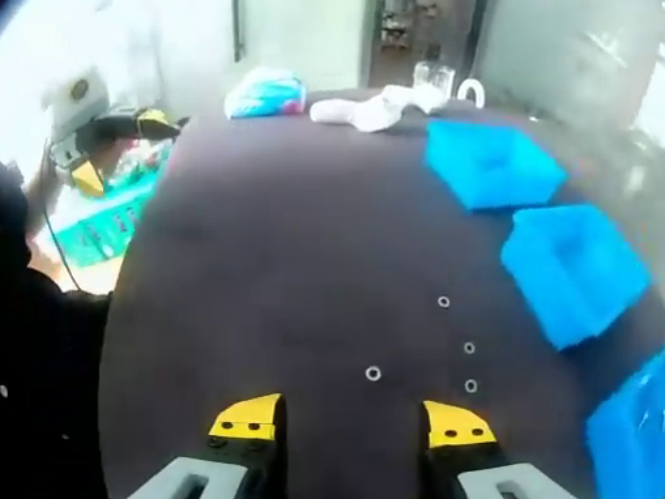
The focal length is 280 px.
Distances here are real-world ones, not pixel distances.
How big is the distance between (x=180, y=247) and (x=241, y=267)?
0.238ft

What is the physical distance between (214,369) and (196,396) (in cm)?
2.4

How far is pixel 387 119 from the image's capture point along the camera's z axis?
36.0 cm

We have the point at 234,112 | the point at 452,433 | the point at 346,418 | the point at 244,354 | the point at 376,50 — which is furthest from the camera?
the point at 376,50

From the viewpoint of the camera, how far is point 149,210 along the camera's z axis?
27.5 cm

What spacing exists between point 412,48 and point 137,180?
1519 millimetres

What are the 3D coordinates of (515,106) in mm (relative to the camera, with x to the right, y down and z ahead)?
(411, -347, 478)

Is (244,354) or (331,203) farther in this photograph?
(331,203)

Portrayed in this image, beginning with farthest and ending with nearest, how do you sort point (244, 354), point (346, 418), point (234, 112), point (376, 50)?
1. point (376, 50)
2. point (234, 112)
3. point (244, 354)
4. point (346, 418)

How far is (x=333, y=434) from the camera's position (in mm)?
137

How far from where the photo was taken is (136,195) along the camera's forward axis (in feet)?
3.367

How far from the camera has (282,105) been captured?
0.410m

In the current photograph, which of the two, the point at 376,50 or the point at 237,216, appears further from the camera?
the point at 376,50

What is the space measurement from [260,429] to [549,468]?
0.199 metres

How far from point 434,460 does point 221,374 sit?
0.147 m

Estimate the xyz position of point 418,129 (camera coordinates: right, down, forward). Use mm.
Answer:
(133, -194, 398)

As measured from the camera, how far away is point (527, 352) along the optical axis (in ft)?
0.538

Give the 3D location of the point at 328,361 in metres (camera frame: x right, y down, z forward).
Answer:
(-0.003, 0.072, 0.169)

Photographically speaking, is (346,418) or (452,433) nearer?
(452,433)

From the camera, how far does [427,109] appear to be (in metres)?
0.442

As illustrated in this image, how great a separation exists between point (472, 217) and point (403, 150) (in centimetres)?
14.0

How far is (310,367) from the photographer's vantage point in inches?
6.53

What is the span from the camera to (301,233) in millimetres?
243
